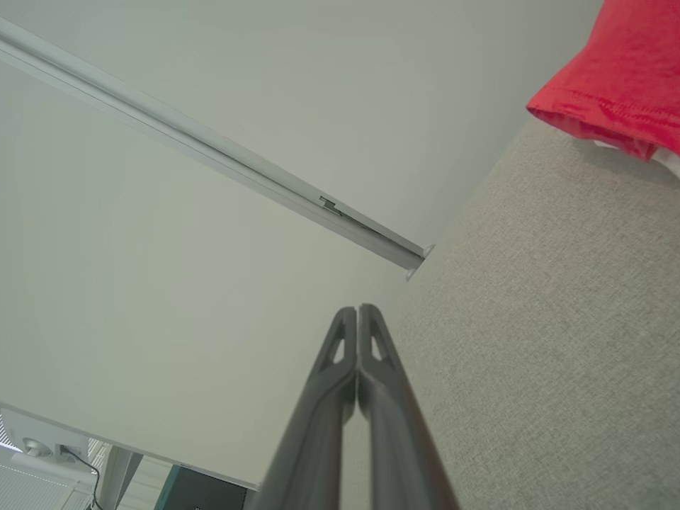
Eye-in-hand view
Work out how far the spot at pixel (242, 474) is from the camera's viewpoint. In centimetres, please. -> 113.6 cm.
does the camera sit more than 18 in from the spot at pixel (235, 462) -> Yes.
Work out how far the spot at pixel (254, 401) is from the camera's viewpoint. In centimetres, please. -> 101.0 cm.
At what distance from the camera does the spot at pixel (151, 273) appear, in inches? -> 33.7 in.
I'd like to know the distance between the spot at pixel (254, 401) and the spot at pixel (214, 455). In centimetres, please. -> 29.2 cm.
